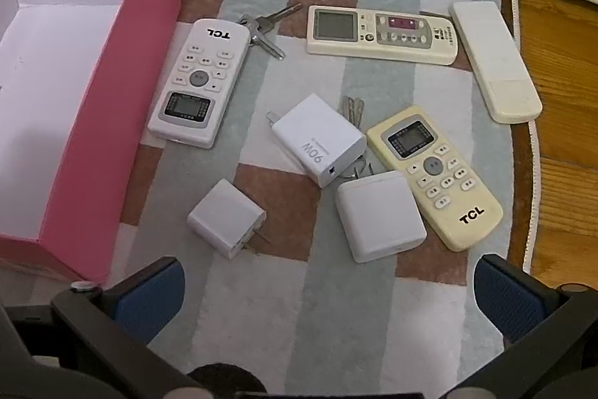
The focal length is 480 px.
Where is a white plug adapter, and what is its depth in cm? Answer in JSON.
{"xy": [311, 132], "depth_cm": 35.0}
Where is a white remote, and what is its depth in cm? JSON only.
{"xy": [200, 82], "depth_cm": 37.2}
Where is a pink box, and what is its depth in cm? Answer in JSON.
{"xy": [8, 123], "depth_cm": 36.5}
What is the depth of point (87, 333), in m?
0.070
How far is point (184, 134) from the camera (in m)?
0.353
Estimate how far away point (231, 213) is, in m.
0.323
